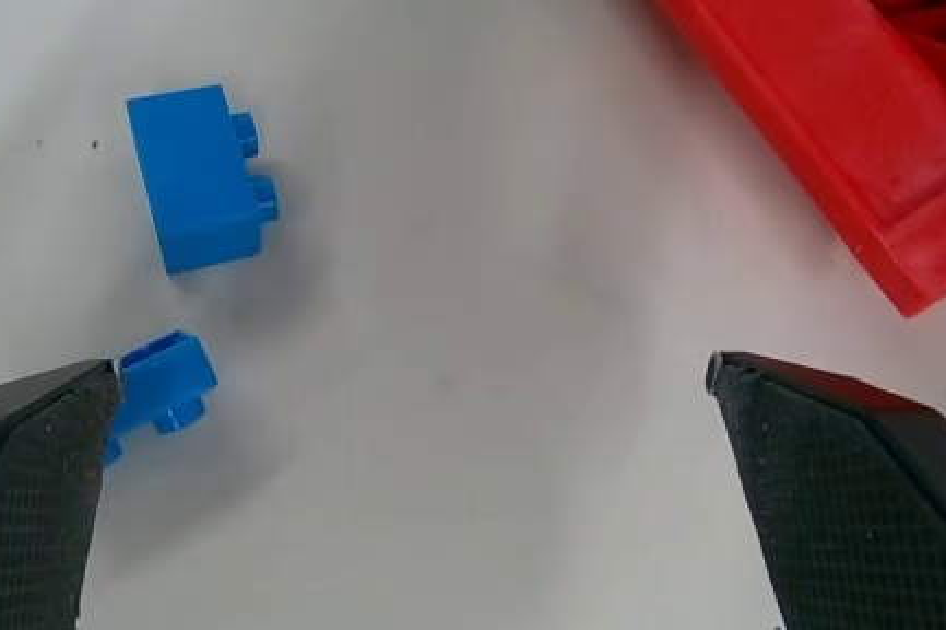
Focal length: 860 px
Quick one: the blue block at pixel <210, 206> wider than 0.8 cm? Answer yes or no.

Yes

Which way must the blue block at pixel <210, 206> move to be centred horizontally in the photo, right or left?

right

